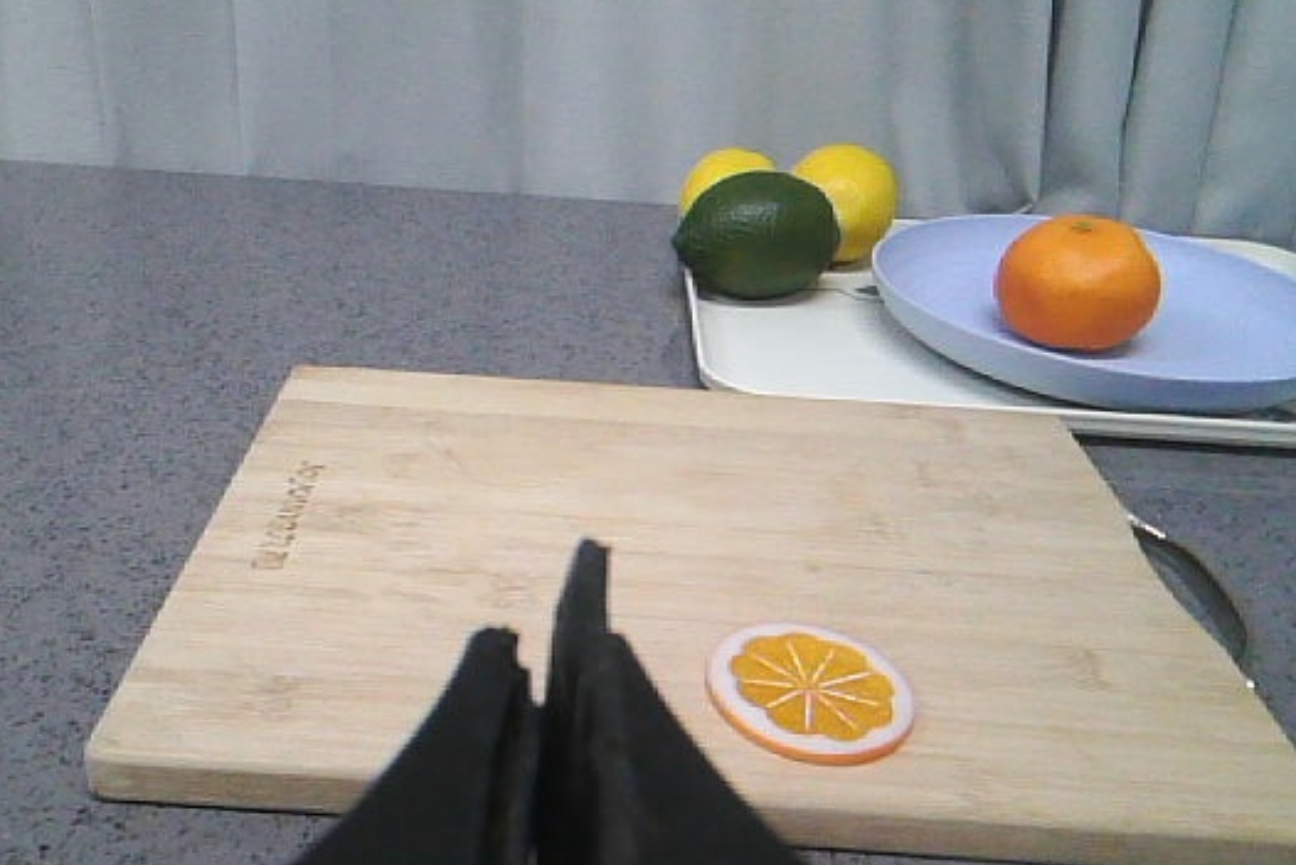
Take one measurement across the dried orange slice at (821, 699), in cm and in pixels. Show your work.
Physical size ≈ 5.7 cm
Edges: (719, 648), (902, 740)
Size in pixels = sqrt((902 - 719)^2 + (740 - 648)^2) = 205 px
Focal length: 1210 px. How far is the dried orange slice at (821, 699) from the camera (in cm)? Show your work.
Depth = focal length * physical size / size in pixels = 1210 * 5.7 / 205 = 33.6 cm
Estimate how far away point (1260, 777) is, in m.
0.332
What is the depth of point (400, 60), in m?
0.775
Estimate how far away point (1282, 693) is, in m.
0.388
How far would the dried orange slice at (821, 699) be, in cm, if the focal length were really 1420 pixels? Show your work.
Depth = focal length * physical size / size in pixels = 1420 * 5.7 / 205 = 39.5 cm
